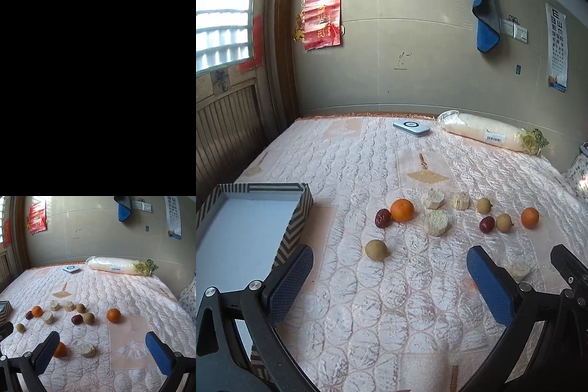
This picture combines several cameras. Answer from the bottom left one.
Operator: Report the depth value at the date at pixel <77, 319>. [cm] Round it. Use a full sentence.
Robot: Looking through the camera, the date at pixel <77, 319> is about 23 centimeters away.
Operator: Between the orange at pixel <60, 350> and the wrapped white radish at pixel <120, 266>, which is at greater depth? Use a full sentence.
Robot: Ranking the orange at pixel <60, 350> and the wrapped white radish at pixel <120, 266> by depth, the farther comes out as the wrapped white radish.
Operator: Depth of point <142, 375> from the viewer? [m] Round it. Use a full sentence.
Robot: From the viewpoint of this photo, point <142, 375> is 0.13 meters away.
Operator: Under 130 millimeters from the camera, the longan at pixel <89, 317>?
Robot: No.
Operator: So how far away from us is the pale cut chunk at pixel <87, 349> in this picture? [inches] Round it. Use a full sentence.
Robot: In camera coordinates, the pale cut chunk at pixel <87, 349> has a depth of 6 inches.
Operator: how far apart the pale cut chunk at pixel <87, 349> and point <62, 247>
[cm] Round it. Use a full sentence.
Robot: The pale cut chunk at pixel <87, 349> and point <62, 247> are 79 centimeters apart.
